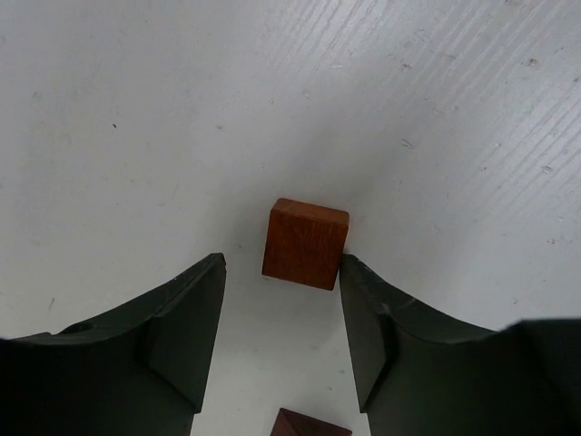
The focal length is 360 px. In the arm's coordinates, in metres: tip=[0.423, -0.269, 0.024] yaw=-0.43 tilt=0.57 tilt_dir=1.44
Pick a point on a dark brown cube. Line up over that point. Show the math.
Dark brown cube: at (307, 233)
Going straight down, the gripper lands at: (279, 261)
Offset right in the picture ≈ 0.013 m
Offset up in the picture ≈ 0.017 m
Picture right, in the arm's axes = (cos(yaw), sin(yaw)) = (cos(-0.43), sin(-0.43)) = (0.909, -0.417)
Picture up, in the arm's axes = (-sin(yaw), cos(yaw)) = (0.417, 0.909)
Move = offset right · picture right + offset up · picture up = 0.013 · (0.909, -0.417) + 0.017 · (0.417, 0.909) = (0.019, 0.010) m
Target = tip + move = (0.423, -0.269) + (0.019, 0.010) = (0.442, -0.259) m
Length of the move = √(0.019² + 0.010²) = 0.021 m
Already lined up (within 0.02 m)? 0.021 ≥ 0.02, so no
